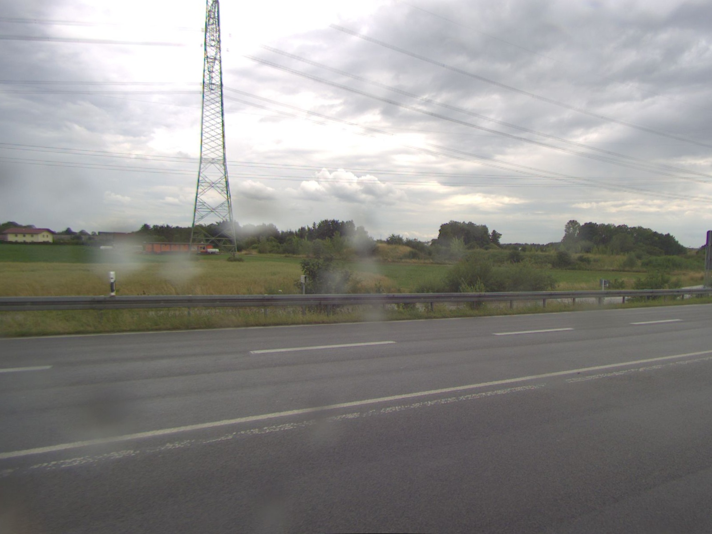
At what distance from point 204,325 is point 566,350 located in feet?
28.2

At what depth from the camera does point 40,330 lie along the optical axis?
991 cm

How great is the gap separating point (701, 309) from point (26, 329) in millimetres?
22281

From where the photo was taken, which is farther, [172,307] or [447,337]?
[172,307]

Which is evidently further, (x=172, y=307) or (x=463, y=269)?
(x=463, y=269)

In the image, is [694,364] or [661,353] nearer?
[694,364]

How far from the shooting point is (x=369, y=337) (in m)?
9.38

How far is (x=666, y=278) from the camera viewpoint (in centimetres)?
2731

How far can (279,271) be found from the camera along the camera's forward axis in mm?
39519

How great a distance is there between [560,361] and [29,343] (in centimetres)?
945

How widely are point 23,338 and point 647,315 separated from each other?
1766cm

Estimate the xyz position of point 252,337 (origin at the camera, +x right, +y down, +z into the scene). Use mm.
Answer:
(-2147, 1409, 9279)

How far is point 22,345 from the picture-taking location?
8222mm

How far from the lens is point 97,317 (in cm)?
1106

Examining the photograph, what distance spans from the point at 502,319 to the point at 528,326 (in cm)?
150

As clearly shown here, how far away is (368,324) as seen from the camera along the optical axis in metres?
11.5

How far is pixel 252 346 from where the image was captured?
8.19m

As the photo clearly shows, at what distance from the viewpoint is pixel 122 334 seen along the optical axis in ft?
30.6

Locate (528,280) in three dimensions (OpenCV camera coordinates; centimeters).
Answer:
(1804, 137, 4476)

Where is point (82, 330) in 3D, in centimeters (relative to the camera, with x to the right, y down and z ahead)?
(-620, 140, 1039)

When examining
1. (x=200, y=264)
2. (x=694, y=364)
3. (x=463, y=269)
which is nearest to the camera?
(x=694, y=364)

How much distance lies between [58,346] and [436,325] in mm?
8182

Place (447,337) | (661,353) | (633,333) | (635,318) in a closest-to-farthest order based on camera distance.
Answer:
(661,353)
(447,337)
(633,333)
(635,318)
